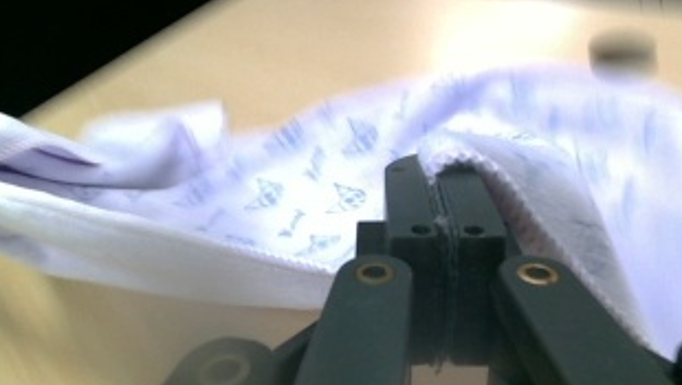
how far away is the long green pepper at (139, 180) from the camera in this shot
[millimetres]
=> Not in this picture.
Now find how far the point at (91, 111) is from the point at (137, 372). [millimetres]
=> 364mm.
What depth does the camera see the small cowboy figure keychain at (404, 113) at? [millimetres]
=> Not in view.
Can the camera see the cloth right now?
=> Yep.
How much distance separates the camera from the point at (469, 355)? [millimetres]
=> 80mm.
